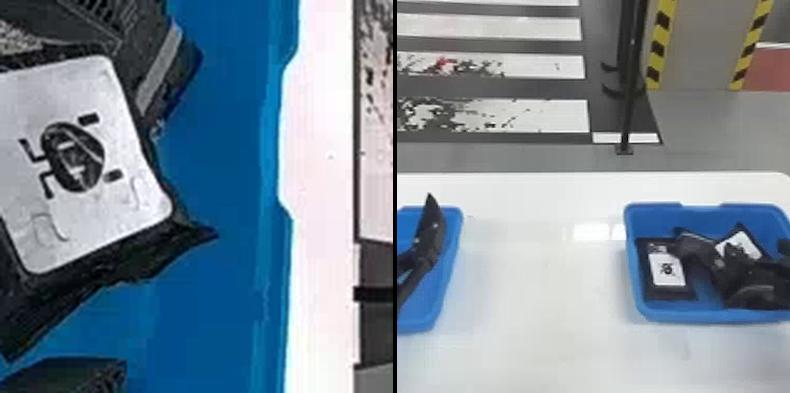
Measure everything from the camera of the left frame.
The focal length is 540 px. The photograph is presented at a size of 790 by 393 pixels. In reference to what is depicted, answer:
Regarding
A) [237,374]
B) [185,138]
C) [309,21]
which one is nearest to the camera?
[237,374]

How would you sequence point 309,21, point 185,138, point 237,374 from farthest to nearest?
point 309,21
point 185,138
point 237,374

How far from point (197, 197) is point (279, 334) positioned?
3.30 inches

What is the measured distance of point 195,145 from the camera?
0.301 m

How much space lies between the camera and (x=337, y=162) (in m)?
0.439

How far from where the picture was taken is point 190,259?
28.8 centimetres

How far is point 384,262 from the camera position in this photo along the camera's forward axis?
190.4 cm

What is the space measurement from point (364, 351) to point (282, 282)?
5.512ft

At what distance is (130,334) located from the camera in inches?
11.40

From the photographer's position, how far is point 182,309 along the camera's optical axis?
0.284 metres

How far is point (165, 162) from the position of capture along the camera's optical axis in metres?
0.312

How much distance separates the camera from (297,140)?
0.404m

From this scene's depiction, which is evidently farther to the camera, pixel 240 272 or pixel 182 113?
pixel 182 113

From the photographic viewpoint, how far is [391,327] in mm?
1919

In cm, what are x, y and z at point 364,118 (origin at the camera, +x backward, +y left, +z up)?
(-189.2, -60.6, 28.7)

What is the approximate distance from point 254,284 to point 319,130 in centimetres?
20.3

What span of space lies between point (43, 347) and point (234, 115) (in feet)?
0.471

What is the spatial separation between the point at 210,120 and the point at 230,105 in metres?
0.014

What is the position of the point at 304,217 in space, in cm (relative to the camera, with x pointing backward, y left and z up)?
(-40.1, -8.1, -1.6)

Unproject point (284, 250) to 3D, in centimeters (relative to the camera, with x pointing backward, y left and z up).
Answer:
(-26.7, -4.4, -2.7)

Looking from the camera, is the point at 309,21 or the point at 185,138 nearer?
the point at 185,138

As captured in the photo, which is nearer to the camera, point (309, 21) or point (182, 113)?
point (182, 113)

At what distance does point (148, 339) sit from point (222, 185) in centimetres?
8.9
